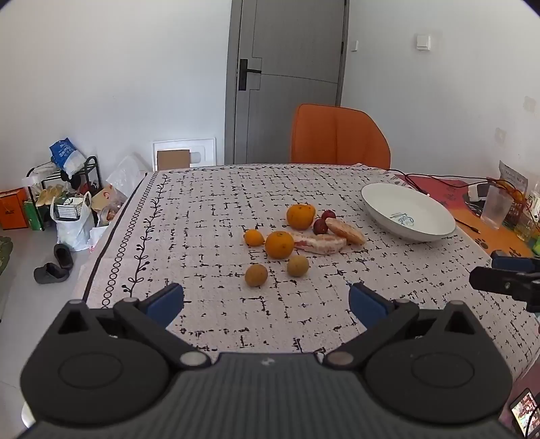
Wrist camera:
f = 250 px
Relative to the plate at <409, 214>, tell me if the small round brown fruit at <255, 276> is right or left in the image. Answer in JSON. Answer: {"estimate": "left"}
is the small round brown fruit at <255, 276> narrow enough for a gripper opening of 4 centimeters? Answer in JSON. Answer: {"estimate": true}
From the camera's point of view, does the plate at <409, 214> need to move closer or farther to get to the small round brown fruit at <255, 276>? Answer in JSON. Answer: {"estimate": "closer"}
